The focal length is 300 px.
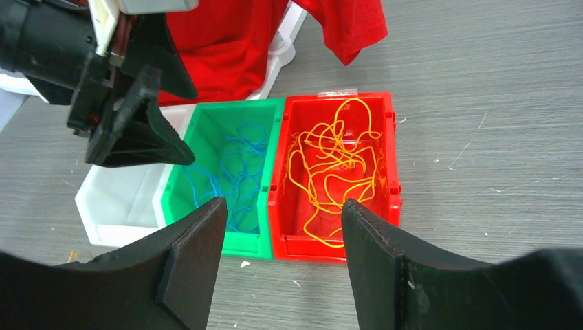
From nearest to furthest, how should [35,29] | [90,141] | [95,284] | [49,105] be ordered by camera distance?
1. [95,284]
2. [35,29]
3. [90,141]
4. [49,105]

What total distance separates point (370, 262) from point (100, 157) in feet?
0.666

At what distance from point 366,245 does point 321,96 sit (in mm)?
261

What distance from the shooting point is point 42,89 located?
32.2 cm

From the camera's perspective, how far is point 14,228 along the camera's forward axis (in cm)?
45.6

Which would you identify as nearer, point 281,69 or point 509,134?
point 509,134

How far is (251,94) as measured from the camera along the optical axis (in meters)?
0.455

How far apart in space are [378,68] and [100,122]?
383 millimetres

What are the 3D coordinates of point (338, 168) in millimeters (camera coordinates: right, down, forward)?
(63, 0, 372)

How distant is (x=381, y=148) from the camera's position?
12.16 inches

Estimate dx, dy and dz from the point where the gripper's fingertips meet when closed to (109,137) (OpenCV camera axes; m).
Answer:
(-0.118, -0.039, 0.050)

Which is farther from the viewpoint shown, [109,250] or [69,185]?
[69,185]

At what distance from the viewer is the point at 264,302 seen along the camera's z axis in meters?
0.316

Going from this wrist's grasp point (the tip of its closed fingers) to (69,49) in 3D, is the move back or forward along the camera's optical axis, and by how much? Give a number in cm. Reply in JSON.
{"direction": "forward", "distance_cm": 3.1}

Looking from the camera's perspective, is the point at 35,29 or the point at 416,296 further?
the point at 35,29

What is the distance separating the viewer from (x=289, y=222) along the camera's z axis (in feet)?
1.061

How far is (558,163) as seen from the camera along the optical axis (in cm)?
31.9

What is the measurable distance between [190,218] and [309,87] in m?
0.388

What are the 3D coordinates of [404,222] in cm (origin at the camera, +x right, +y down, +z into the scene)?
(12.8, 5.9, 32.5)

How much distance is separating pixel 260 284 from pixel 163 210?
0.435 feet

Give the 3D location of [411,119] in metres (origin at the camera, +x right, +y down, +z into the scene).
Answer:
(0.163, -0.065, 0.391)

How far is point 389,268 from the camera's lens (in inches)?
3.17

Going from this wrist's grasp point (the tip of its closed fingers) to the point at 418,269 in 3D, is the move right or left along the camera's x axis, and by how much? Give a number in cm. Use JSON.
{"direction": "right", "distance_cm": 3.1}

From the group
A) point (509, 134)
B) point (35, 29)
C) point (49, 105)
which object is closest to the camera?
point (35, 29)

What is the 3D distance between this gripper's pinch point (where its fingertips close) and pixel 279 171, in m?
0.153

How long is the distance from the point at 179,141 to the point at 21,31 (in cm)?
11.4

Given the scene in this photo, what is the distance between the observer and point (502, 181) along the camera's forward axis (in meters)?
0.323
